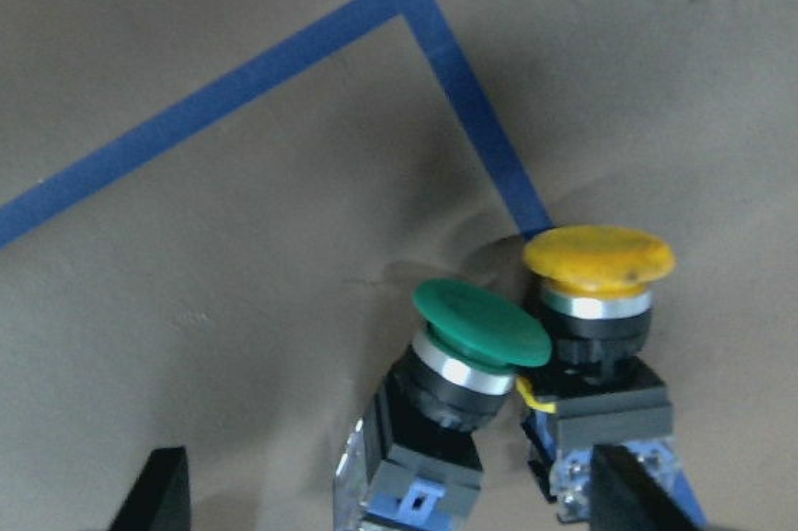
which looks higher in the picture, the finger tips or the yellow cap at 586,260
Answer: The yellow cap at 586,260
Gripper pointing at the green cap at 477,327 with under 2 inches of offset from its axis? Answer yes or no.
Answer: Yes
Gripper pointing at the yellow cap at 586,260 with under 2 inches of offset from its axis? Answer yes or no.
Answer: No
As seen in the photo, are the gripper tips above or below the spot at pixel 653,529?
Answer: Above
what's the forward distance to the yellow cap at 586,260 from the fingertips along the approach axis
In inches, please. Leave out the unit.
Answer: 0.6
